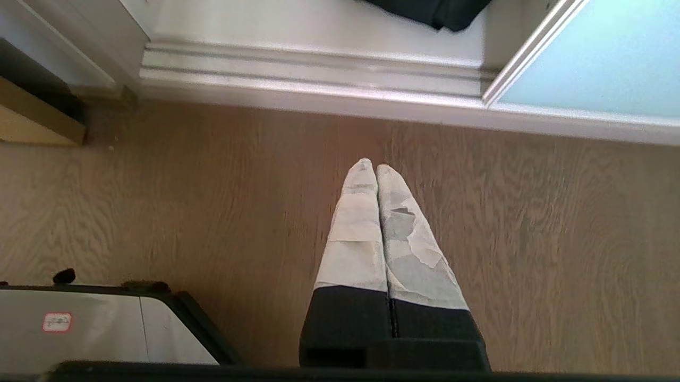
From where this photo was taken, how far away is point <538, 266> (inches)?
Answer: 26.0 in
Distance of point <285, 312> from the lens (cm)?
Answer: 63.2 cm
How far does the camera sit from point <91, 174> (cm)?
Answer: 69.3 cm
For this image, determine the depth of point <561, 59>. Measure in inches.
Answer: 20.8 in
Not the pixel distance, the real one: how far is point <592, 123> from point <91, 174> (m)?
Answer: 1.022 m
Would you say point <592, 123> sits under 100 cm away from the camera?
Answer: yep
